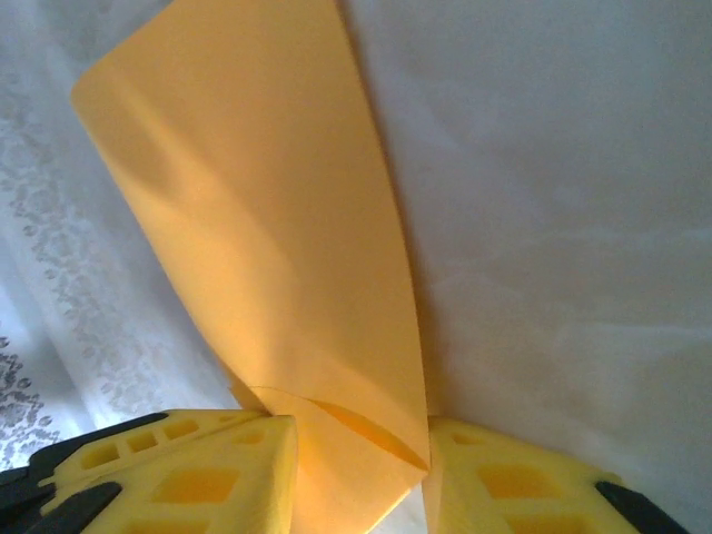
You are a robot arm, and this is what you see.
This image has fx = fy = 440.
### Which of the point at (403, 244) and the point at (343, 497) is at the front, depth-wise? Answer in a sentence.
In the depth comparison of the point at (403, 244) and the point at (343, 497), the closer one is the point at (403, 244).

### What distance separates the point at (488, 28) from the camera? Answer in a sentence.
The point at (488, 28) has a depth from the camera of 5.6 centimeters.

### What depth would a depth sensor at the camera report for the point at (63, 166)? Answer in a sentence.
The photo places the point at (63, 166) at a depth of 20.7 centimeters.

